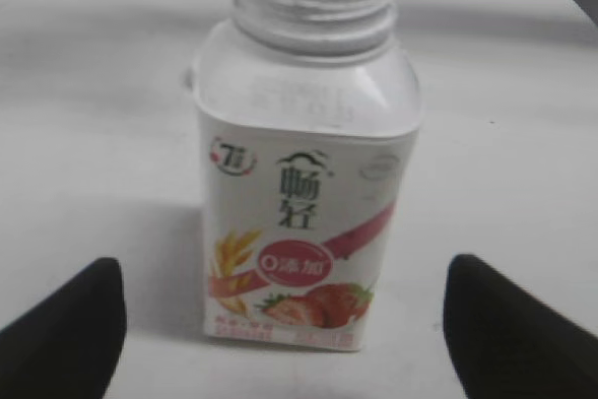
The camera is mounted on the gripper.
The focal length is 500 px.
Aligning the claw with the bottle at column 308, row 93 in the gripper's frame takes 0.005 m to the right and 0.046 m up.
